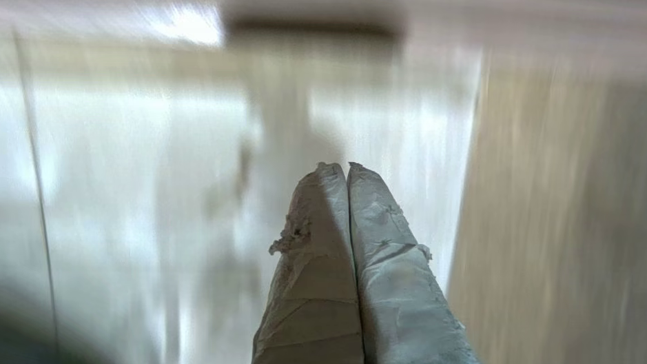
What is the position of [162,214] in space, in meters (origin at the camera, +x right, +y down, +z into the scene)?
(-0.211, 0.042, 0.567)

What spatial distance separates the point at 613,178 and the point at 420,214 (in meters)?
0.272

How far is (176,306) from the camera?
0.601 m

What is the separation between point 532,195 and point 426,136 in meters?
0.163

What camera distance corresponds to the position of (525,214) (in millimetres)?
497

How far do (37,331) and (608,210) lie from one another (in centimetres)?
69.3

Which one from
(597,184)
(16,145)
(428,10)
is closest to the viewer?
(428,10)

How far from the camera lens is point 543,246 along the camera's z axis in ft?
1.534

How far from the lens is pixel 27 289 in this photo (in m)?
0.563

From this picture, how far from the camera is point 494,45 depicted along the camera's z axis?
30.8 centimetres

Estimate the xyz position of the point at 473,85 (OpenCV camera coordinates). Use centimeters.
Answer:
(19.6, -12.6, 59.0)

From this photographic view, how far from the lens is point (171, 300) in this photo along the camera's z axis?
599 mm

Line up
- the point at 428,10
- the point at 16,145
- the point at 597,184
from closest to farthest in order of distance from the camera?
the point at 428,10, the point at 597,184, the point at 16,145

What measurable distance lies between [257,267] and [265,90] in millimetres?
239

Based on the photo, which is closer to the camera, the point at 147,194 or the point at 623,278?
the point at 623,278

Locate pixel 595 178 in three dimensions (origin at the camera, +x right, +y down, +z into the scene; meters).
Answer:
(0.242, -0.003, 0.400)

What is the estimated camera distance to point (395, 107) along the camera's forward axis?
583 mm

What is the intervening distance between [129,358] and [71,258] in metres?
0.170

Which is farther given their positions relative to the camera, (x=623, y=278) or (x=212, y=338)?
(x=212, y=338)

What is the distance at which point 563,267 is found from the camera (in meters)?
0.438

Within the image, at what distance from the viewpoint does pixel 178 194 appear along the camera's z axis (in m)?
0.565

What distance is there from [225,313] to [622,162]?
499 mm

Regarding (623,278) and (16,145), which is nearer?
(623,278)
